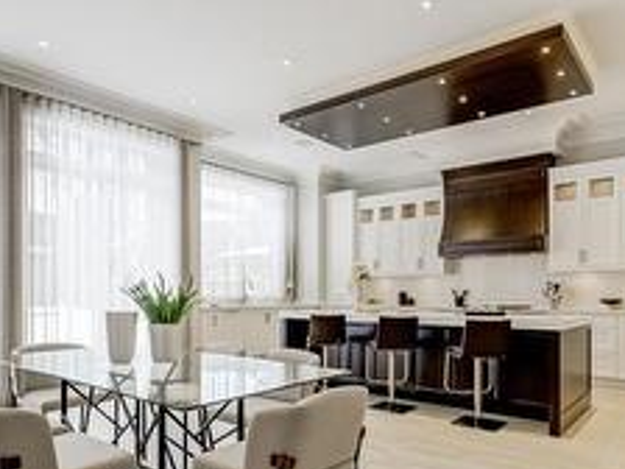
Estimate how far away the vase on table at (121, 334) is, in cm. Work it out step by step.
Opposite edges: (121, 310), (121, 365)
Physical size ≈ 31.5 cm
Size in the image = 365 - 310 = 55 px
Focal length ≈ 520 px
Depth = focal length · physical size / size in the image = 520 · 31.5 / 55 = 297.8 cm
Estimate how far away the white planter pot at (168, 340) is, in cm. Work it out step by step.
Opposite edges: (168, 323), (168, 363)
Physical size ≈ 22.5 cm
Size in the image = 363 - 323 = 40 px
Depth = focal length · physical size / size in the image = 520 · 22.5 / 40 = 292.5 cm
